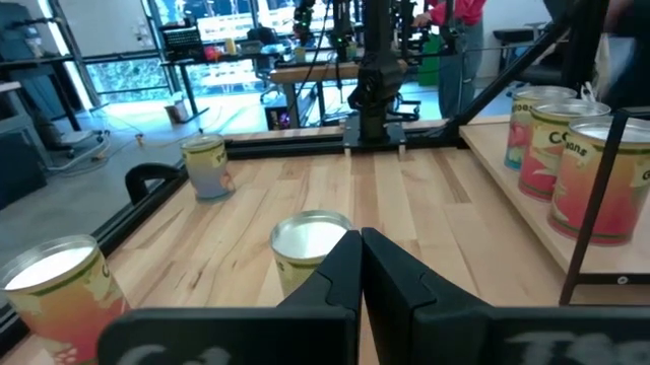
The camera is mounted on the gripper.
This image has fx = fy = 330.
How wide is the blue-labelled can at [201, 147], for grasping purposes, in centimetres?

6.0 centimetres

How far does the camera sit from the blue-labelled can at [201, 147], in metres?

0.500 metres

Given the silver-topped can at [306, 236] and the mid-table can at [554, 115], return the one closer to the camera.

the silver-topped can

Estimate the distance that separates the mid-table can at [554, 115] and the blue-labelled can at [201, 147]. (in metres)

0.454 metres

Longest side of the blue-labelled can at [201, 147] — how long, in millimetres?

104 millimetres

